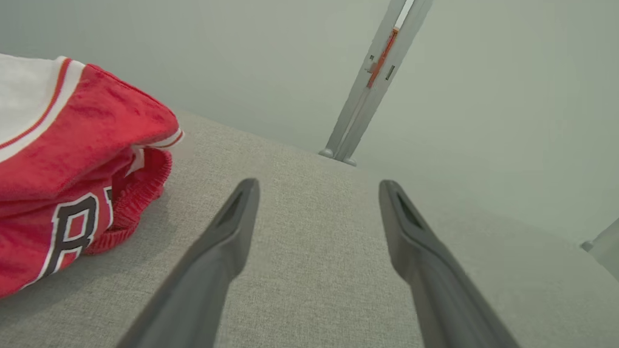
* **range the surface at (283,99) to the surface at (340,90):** 0.14 metres.
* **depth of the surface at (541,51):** 0.68 metres.
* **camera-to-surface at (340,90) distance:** 0.73 metres.
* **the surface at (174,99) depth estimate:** 0.74 metres.
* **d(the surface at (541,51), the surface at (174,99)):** 0.89 metres.
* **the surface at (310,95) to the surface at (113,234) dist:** 0.59 metres.
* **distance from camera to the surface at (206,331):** 0.07 metres.
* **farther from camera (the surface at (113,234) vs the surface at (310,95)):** The surface at (310,95).
